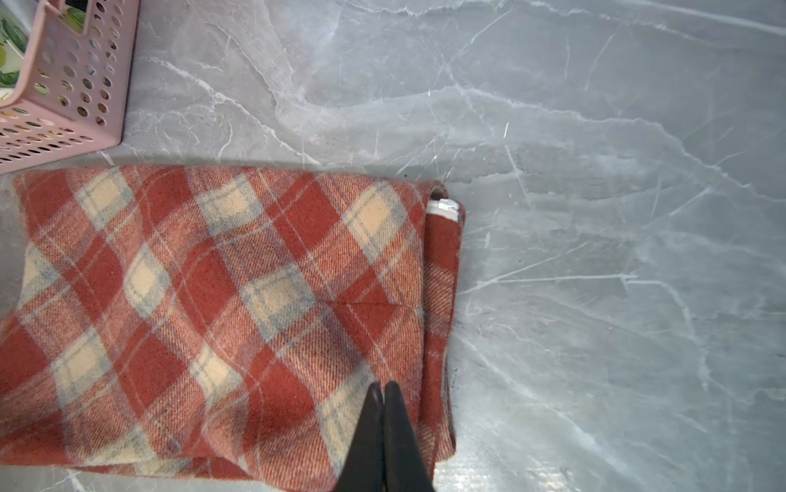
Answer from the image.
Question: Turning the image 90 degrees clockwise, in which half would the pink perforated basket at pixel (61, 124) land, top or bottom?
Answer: top

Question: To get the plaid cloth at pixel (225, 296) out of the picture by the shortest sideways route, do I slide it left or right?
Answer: left

